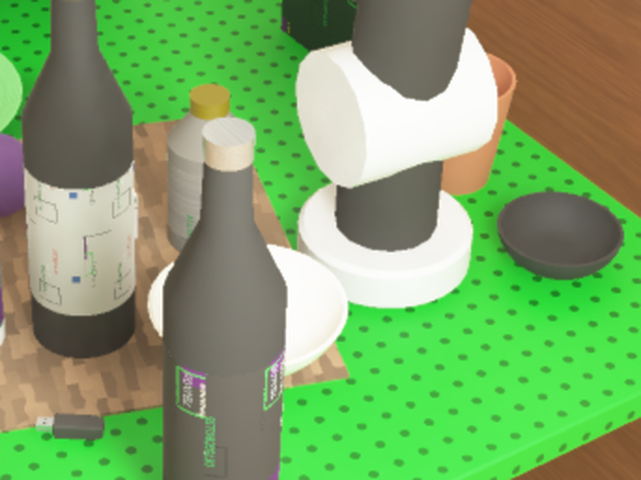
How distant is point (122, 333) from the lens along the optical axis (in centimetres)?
139.2

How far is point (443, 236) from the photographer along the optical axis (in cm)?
146.6

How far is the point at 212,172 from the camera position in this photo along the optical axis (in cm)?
109.9

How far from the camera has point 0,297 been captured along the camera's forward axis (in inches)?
54.15

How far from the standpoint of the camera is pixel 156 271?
1471 millimetres

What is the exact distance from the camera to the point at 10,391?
4.445 ft

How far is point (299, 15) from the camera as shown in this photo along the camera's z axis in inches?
68.24

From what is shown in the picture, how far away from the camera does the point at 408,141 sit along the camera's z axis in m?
1.37

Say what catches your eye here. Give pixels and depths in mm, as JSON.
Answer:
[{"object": "plug", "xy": [73, 426], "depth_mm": 1315}, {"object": "bottle", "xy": [79, 182], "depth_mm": 1292}]
